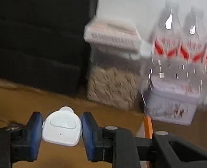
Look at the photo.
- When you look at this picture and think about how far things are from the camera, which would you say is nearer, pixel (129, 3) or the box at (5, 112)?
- the box at (5, 112)
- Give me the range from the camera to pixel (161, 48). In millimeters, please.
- ~482 mm
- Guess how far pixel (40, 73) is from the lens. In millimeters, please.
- ~460 mm
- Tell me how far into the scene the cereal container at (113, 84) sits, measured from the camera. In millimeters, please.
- ~439 mm
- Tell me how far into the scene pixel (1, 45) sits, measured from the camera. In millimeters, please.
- ~457 mm
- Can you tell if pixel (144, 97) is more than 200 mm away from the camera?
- yes
